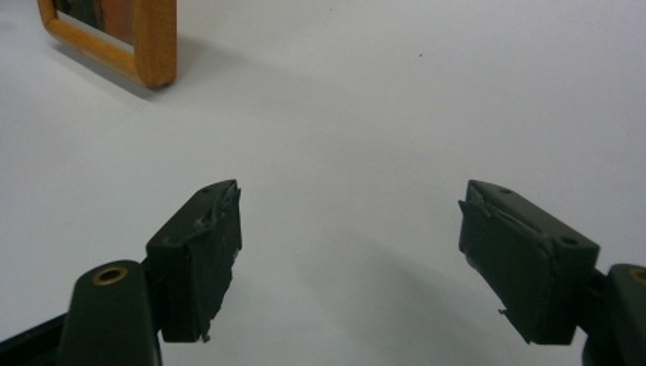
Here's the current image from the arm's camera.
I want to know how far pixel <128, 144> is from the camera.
17.6 cm.
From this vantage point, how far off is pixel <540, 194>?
14.4 cm.
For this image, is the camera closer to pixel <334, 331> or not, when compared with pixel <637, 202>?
Yep.
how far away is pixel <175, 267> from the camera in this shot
6.5 cm.
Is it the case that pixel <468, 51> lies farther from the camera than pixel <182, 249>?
Yep.
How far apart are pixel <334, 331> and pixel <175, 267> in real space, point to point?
7.1 cm.
